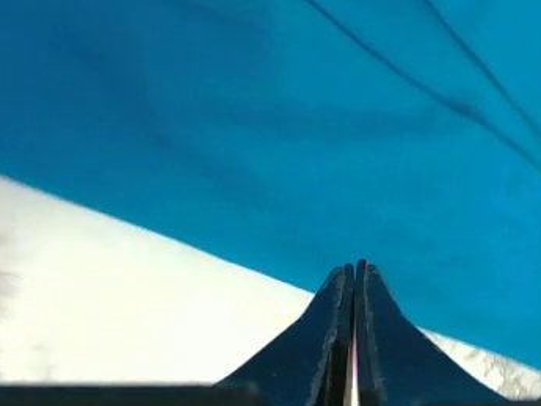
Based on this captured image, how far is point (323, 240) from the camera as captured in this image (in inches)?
9.59

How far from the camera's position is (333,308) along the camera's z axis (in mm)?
114

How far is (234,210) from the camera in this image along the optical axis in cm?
21.4

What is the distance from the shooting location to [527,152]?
0.965 ft

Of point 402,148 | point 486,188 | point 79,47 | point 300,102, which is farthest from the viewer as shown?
point 486,188

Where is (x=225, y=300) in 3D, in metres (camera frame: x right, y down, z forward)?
(-0.016, 0.036, 0.234)

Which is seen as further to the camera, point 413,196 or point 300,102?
point 413,196

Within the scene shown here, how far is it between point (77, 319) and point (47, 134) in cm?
6.5

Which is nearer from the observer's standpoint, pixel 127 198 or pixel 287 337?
pixel 287 337

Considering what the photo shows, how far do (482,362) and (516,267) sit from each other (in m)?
0.07

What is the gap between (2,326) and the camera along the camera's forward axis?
0.19 metres

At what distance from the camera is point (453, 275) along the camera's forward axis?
0.30 meters

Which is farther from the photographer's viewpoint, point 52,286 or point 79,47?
point 52,286

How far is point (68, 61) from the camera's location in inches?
6.53

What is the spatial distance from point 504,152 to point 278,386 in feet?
0.78

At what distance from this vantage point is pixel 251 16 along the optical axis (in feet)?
0.61

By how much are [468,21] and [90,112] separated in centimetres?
14.8

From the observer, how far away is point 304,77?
205 millimetres

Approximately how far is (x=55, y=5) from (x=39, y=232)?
65mm

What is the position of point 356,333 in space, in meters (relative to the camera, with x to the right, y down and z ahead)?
(0.015, 0.022, 0.102)

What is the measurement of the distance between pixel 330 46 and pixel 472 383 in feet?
0.48

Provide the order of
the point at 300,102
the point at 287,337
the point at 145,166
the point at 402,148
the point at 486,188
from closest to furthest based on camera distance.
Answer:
the point at 287,337, the point at 145,166, the point at 300,102, the point at 402,148, the point at 486,188

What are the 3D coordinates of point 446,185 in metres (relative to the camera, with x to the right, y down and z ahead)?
(0.079, -0.008, 0.270)
